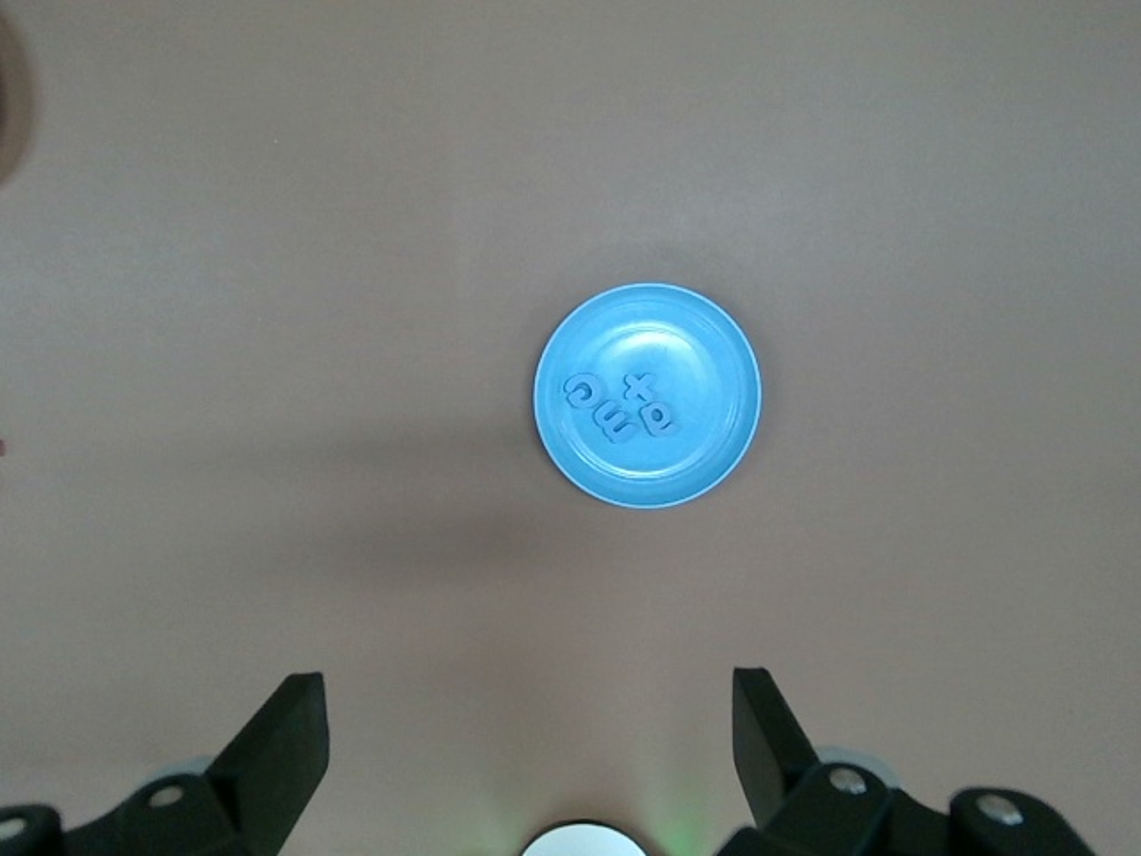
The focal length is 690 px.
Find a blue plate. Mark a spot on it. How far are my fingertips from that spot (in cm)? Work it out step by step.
Where the fingertips would meet: pixel (529, 682), depth ~ 16.4 cm
Blue plate: pixel (648, 378), depth ~ 61.5 cm
Ahead = object depth - fingertip depth = 61.5 - 16.4 = 45.1 cm
Right of the fingertips ~ 7.6 cm
Down from the fingertips ~ -10.6 cm
Distance = sqrt(ahead**2 + right**2 + down**2) = sqrt(45.1**2 + 7.6**2 + (-10.6)**2) = 46.9 cm
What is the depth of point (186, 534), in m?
0.658
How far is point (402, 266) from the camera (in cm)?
61.0
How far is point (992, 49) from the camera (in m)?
0.566
